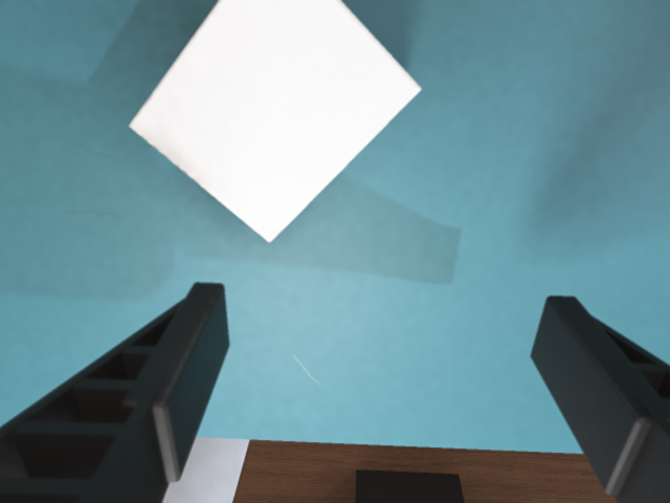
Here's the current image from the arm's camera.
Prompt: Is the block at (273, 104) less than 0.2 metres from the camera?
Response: yes

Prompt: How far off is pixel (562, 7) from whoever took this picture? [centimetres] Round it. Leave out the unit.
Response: 9

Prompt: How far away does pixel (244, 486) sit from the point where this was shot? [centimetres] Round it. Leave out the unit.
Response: 156

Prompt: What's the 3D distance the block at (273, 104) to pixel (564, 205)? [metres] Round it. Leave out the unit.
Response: 0.08

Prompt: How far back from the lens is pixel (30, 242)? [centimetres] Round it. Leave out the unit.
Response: 12

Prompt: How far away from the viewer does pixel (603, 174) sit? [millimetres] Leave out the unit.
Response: 107

